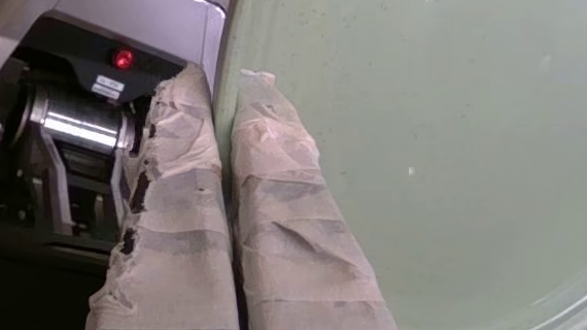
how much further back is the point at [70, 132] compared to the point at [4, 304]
Roughly 63.3 centimeters.
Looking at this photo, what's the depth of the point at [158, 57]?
Roughly 90.7 centimeters.
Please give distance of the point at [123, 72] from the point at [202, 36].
Roughly 12.8 centimeters.
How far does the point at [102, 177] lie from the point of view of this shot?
Roughly 87.3 centimeters.
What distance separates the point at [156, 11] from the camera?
Roughly 89.1 centimeters.
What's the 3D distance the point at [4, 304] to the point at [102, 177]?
Roughly 62.5 centimeters.
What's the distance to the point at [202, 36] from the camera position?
Roughly 94.0 centimeters.
